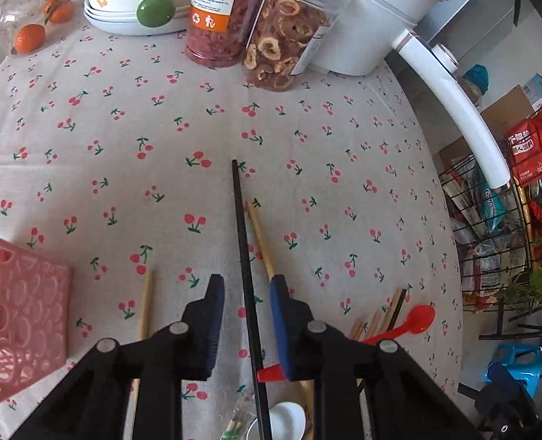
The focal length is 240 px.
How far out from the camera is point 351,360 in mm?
67

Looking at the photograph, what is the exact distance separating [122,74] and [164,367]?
220 millimetres

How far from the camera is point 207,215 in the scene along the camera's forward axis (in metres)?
0.149

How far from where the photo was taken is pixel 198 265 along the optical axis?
5.47 inches

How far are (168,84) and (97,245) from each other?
0.140 m

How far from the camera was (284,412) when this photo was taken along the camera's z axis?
126mm

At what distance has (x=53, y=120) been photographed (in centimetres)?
11.9

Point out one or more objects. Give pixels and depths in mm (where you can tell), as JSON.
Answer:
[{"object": "black chopstick", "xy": [245, 265], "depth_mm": 144}, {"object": "cherry-print tablecloth", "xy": [179, 133], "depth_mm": 157}, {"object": "white spoon", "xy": [280, 430]}]

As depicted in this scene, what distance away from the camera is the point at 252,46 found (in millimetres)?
166

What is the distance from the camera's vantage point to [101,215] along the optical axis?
0.404ft

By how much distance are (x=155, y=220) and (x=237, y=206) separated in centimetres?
5.3

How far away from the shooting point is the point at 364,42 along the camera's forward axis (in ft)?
0.595

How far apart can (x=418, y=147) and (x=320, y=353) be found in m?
0.303

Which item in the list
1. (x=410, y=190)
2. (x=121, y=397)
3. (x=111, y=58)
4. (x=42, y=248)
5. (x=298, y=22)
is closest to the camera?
(x=121, y=397)

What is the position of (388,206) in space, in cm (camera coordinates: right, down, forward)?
(11.4, -1.3, 21.2)

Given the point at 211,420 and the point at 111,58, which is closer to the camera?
the point at 211,420

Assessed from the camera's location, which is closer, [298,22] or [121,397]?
[121,397]

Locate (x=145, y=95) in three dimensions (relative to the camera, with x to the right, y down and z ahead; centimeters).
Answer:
(-9.8, -10.0, 15.4)
